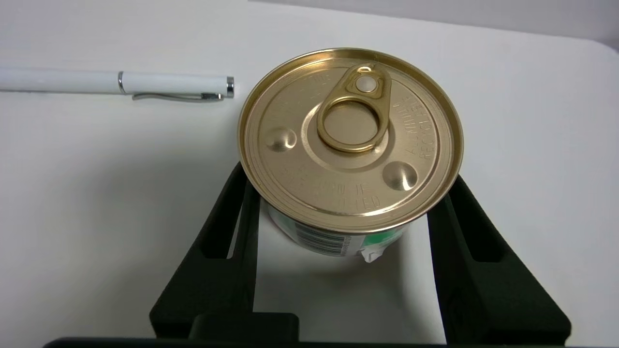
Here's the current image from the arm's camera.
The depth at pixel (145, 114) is 14.5 centimeters.
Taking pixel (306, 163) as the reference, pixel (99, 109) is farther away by 3.7 centimeters.
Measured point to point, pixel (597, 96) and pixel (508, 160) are 11.7 centimeters apart.
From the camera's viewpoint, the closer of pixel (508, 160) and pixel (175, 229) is pixel (175, 229).
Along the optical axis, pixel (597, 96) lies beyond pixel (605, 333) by 8.6 centimeters.
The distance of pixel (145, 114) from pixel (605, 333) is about 23.1 centimeters.
